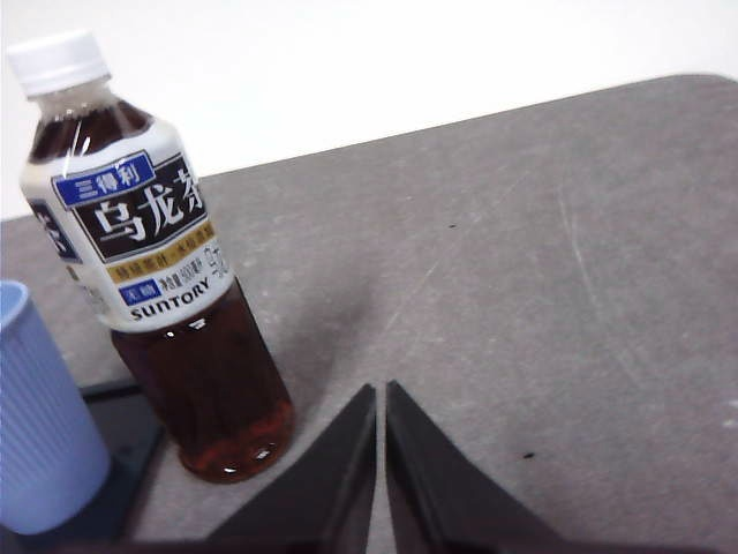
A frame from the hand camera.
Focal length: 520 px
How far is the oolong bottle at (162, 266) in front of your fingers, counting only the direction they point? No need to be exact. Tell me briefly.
9cm ahead.
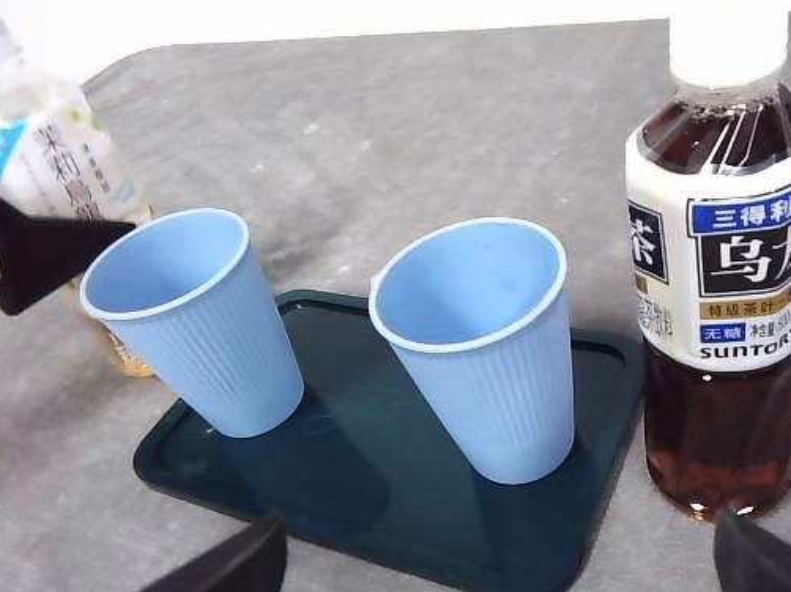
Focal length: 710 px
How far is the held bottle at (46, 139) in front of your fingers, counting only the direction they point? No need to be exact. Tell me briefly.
26cm ahead.
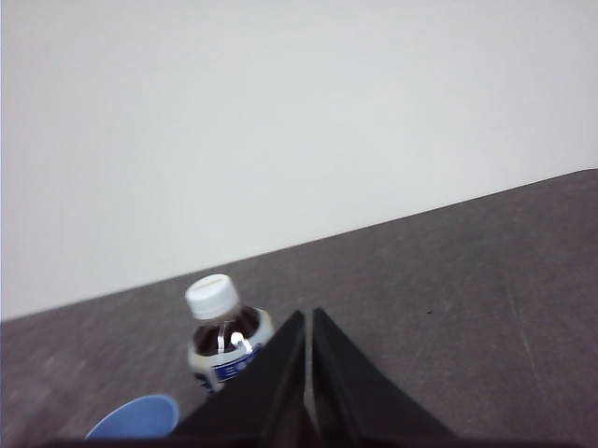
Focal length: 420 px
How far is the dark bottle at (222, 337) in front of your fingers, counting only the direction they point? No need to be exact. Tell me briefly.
12cm ahead.
